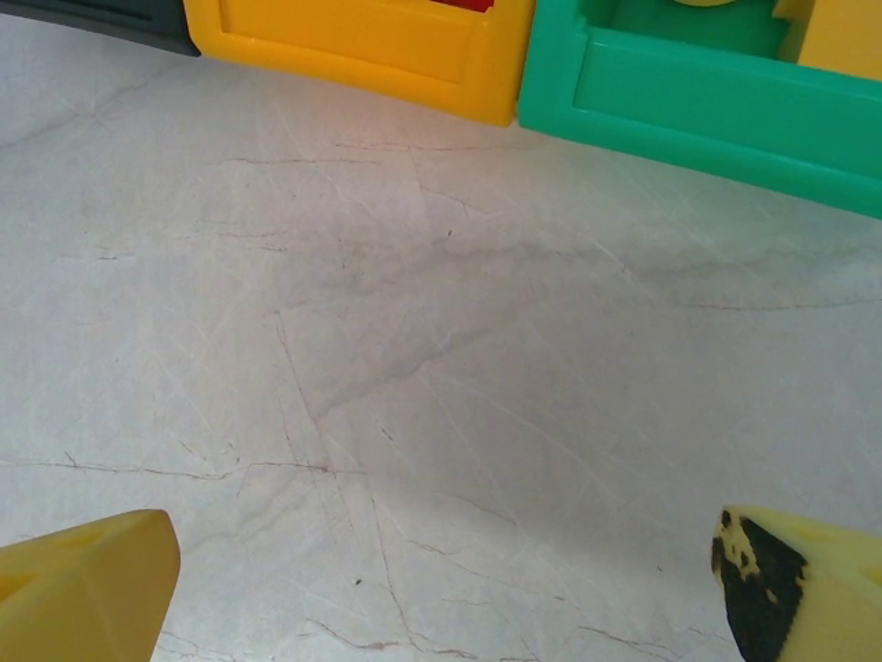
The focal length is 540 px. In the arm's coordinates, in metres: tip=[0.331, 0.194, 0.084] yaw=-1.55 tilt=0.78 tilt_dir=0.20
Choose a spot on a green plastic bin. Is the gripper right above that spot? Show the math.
Green plastic bin: pixel (669, 82)
Going straight down, the gripper lands at: (486, 521)
Gap right in the picture ≈ 0.056 m
Gap up in the picture ≈ 0.108 m
Picture right, in the arm's axes = (cos(yaw), sin(yaw)) = (cos(-1.55), sin(-1.55)) = (0.021, -1.000)
Picture up, in the arm's axes = (-sin(yaw), cos(yaw)) = (1.000, 0.021)
Move = gap right × picture right + gap up × picture up = 0.056 × (0.021, -1.000) + 0.108 × (1.000, 0.021) = (0.109, -0.054) m
New position = tip + move = (0.331, 0.194) + (0.109, -0.054) = (0.440, 0.140) m
Length of the move = √(0.109² + (-0.054)²) = 0.122 m
Lined up (within 0.02 m)? 0.122 ≥ 0.02, so no
